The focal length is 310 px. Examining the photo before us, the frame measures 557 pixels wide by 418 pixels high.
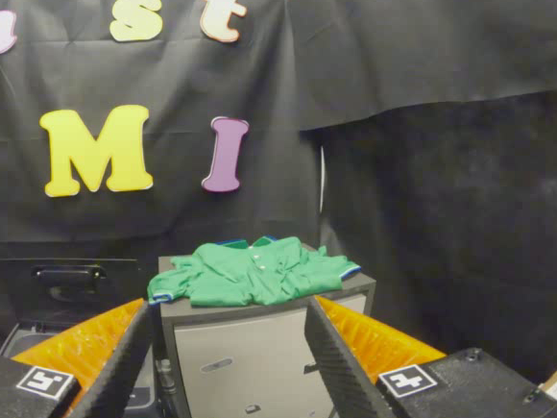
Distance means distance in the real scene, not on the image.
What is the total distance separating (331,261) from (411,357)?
50.0 centimetres

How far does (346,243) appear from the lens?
1.059 meters

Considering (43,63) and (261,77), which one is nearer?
(43,63)

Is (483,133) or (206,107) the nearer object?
(483,133)

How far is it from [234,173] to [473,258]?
32.31 inches

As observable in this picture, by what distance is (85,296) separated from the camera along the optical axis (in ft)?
2.019

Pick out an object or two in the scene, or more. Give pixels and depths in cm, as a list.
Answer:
- box-like cabinet [250, 385]: 51.1 cm
- washing machine [69, 294]: 59.6 cm
- clothes [254, 272]: 55.0 cm

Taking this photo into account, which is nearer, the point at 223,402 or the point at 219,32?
the point at 223,402

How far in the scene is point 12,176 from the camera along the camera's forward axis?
2.360ft

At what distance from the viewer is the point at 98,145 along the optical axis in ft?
2.747

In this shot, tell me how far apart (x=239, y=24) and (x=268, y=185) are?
0.726 metres

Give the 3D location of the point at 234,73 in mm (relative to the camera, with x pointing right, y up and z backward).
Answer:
(-144, 556, -1005)

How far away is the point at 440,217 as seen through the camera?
69.9 cm

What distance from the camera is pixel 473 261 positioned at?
0.620 meters

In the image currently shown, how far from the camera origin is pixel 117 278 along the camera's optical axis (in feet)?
2.109

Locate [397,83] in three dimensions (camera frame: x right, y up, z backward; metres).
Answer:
(0.313, 0.351, -0.680)

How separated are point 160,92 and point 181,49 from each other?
0.673ft

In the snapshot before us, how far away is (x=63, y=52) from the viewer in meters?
0.706
